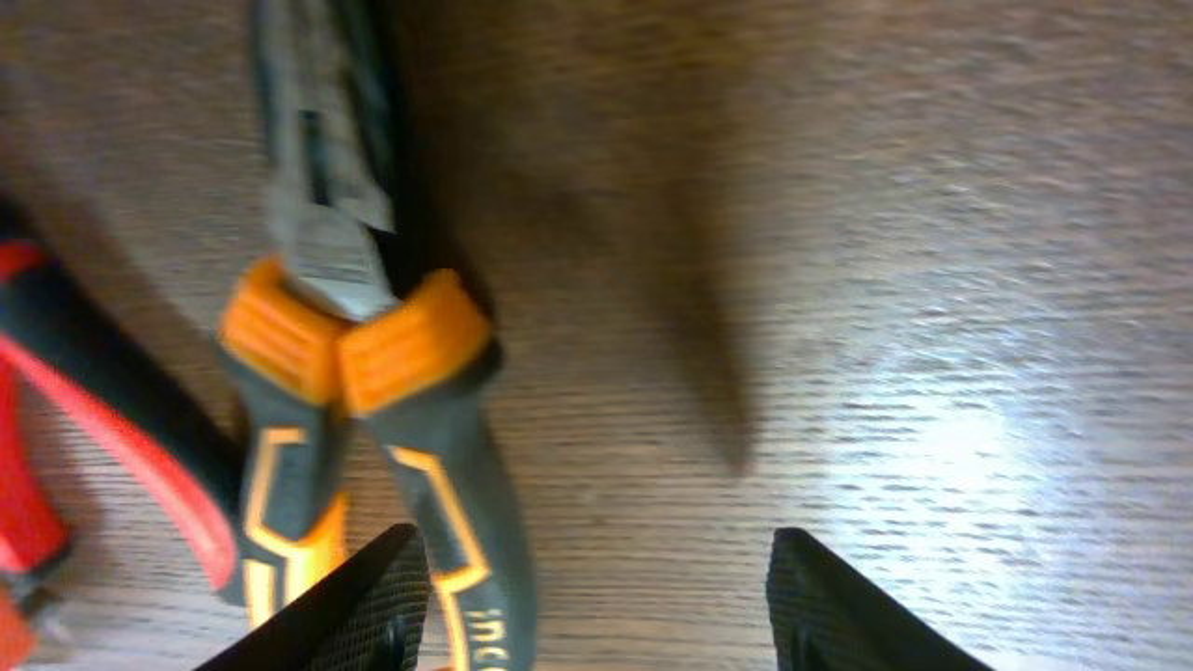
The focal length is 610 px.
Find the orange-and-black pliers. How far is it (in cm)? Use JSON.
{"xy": [358, 342], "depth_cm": 8.3}
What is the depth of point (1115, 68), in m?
0.071
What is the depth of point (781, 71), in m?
0.077
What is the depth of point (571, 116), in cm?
8.3
